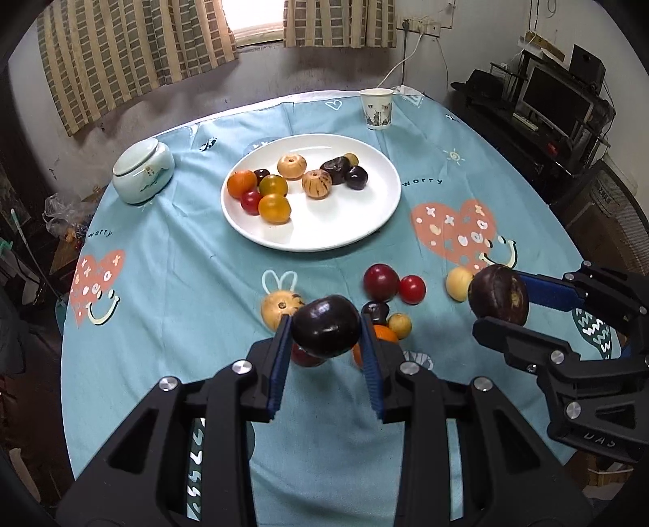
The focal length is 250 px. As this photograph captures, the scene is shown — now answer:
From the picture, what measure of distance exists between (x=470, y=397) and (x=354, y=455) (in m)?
0.182

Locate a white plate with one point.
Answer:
[364,228]

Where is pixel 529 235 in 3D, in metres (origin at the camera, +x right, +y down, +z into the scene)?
(0.337, -0.035, 0.305)

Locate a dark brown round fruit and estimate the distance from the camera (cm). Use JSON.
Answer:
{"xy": [499, 293], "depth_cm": 10.2}

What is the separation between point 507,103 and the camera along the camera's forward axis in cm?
83.3

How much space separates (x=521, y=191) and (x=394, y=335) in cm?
39.7

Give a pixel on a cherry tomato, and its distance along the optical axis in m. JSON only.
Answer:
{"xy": [412, 289], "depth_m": 0.250}

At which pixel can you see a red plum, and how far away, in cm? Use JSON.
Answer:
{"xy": [381, 281], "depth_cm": 24.6}

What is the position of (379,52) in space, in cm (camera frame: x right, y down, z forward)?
(25.0, -94.0, 83.6)

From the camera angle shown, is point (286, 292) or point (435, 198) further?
point (435, 198)

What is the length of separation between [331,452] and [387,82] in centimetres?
132.8

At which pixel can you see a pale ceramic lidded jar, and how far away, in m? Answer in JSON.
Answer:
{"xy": [142, 169], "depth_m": 0.333}

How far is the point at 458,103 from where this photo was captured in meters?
1.038

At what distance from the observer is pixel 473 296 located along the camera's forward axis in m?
0.110

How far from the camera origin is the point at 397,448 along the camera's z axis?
177 mm

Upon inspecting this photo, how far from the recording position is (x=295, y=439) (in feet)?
0.612

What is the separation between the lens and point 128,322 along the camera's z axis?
244 millimetres

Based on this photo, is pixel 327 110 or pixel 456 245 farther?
pixel 327 110

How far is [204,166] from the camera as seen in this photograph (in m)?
0.410

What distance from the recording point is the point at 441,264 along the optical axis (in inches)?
11.34

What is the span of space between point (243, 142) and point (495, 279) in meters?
0.497

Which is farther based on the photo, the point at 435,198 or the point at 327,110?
the point at 327,110

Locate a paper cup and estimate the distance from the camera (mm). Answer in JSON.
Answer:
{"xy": [376, 108], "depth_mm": 429}
